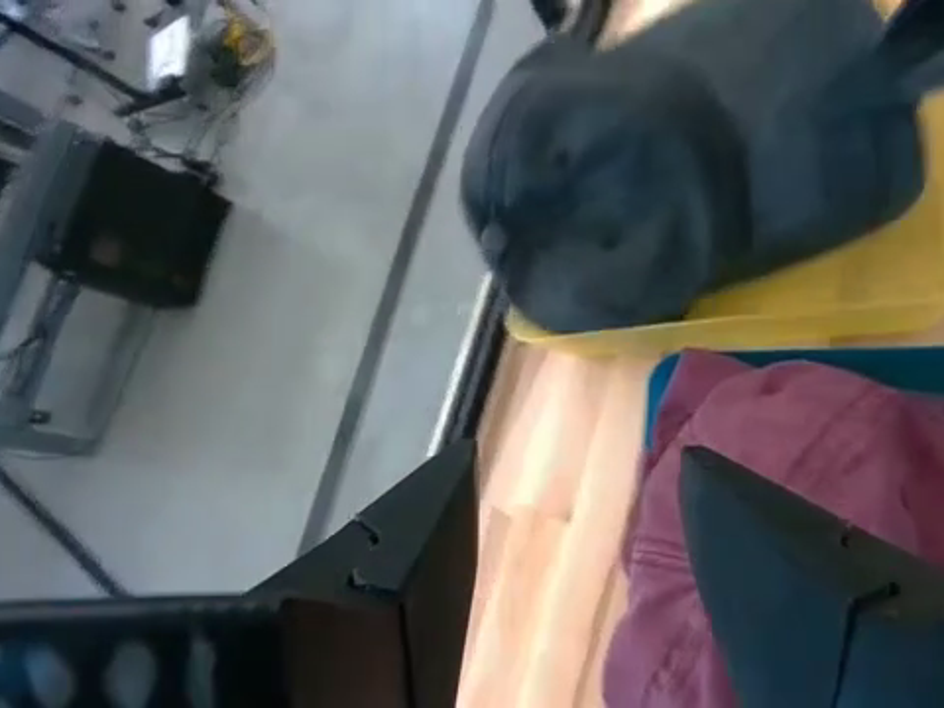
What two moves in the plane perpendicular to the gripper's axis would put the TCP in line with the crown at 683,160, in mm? Right 66mm, up 41mm
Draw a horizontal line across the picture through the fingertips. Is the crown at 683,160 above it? Yes
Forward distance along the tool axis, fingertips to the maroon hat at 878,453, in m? ~0.112m
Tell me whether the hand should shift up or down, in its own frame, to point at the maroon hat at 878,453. Down
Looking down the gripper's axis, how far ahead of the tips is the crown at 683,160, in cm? ~23.3cm
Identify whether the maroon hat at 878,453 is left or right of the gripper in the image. Right
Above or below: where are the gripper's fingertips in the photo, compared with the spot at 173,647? Above
